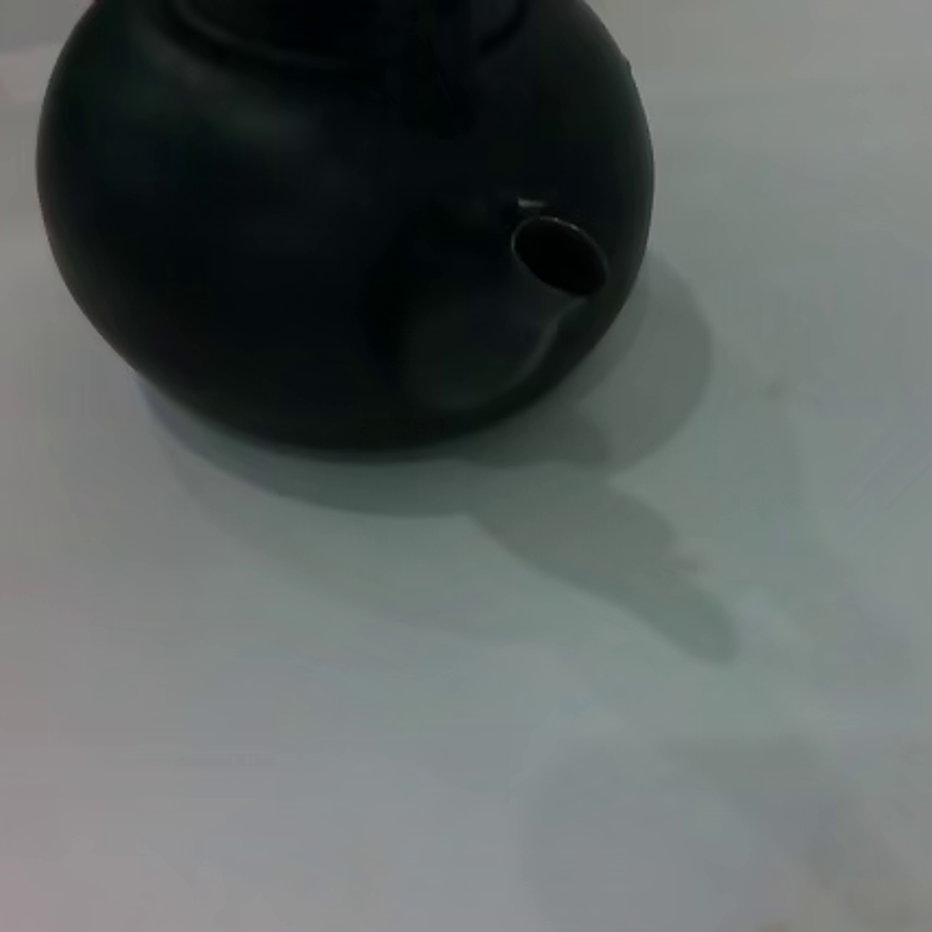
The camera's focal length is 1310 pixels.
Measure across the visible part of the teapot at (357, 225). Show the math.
Physical span: about 12.1 cm
Opposite edges: (46, 225), (650, 225)
Span in pixels = 650 - 46 = 604 px
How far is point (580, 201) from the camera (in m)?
0.254
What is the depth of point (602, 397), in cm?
31.8
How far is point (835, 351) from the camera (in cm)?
33.5
